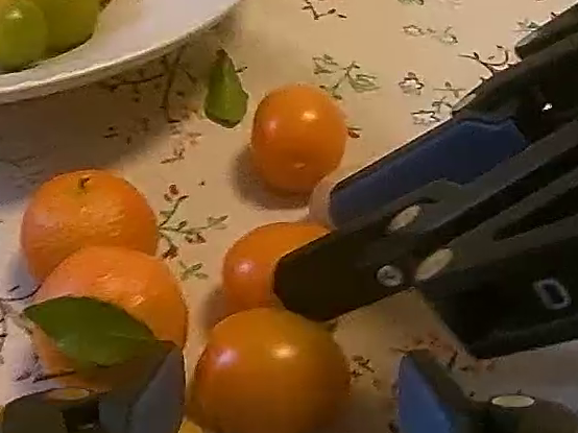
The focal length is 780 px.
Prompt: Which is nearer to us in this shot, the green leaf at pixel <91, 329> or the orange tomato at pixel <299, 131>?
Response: The green leaf

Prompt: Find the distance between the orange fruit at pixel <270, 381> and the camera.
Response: 16.9 centimetres

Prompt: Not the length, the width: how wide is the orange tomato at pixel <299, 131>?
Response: 2.9 centimetres

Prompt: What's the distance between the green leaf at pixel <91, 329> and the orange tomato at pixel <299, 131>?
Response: 9.8 centimetres

